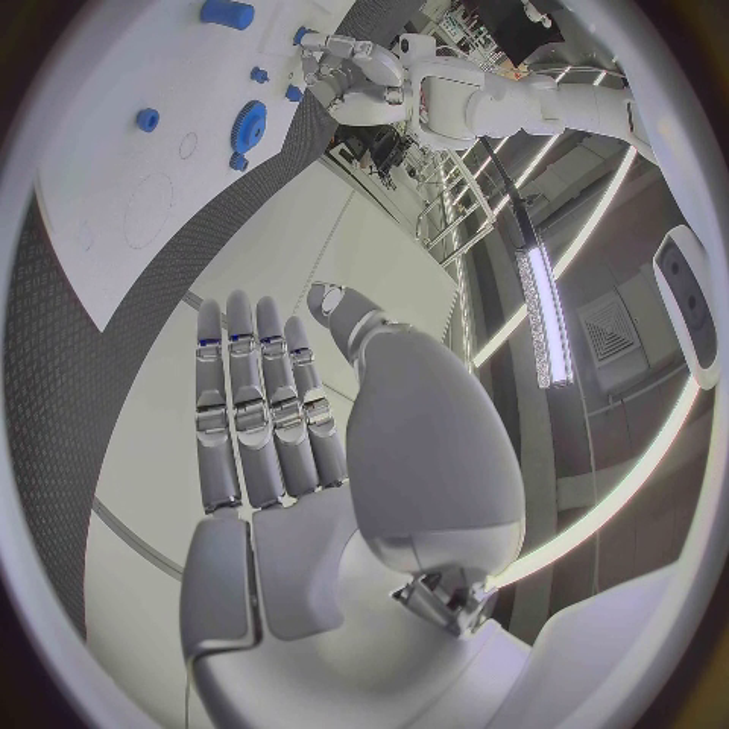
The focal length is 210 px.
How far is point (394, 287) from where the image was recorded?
4.251 ft

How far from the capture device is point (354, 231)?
4.014 feet

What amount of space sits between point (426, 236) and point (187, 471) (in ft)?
9.562

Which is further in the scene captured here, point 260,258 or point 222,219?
point 260,258

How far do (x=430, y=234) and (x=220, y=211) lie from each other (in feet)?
8.832

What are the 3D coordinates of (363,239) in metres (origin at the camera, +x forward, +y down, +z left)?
(1.238, -0.654, -0.043)

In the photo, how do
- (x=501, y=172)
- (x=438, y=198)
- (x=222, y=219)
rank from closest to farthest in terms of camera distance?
(x=222, y=219), (x=501, y=172), (x=438, y=198)

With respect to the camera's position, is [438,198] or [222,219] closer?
[222,219]

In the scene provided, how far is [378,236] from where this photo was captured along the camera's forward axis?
1.252 m

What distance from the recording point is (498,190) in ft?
7.389

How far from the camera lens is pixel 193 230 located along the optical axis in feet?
0.728

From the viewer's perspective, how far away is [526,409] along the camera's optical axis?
169.8 cm

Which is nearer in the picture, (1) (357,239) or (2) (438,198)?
(1) (357,239)

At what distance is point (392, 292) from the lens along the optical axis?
4.252 feet

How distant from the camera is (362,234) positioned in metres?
1.234

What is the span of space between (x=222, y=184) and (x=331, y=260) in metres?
1.037

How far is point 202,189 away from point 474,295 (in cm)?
311.0

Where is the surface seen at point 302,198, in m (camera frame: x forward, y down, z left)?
(1.098, -0.836, 0.338)

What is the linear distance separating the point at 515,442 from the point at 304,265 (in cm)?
233.4

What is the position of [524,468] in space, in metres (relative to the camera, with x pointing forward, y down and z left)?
(1.539, 0.819, -1.658)

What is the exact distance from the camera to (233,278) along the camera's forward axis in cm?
93.7

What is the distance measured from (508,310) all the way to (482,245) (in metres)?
1.027

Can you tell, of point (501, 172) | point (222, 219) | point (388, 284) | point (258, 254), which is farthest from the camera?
point (388, 284)
